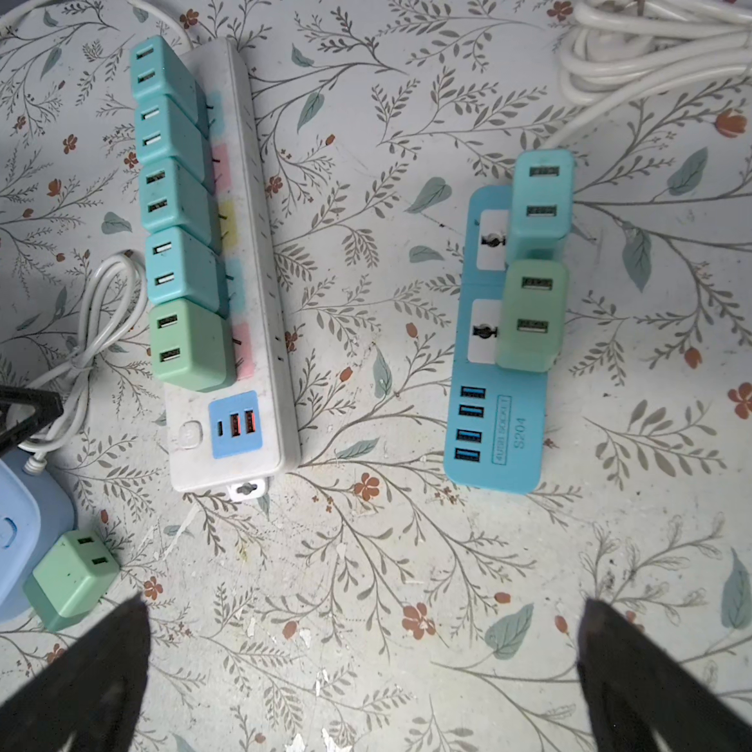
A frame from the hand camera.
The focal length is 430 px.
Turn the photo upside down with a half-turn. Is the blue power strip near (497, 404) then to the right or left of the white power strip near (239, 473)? Left
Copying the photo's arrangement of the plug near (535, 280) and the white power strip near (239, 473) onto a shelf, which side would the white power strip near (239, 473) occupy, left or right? Left
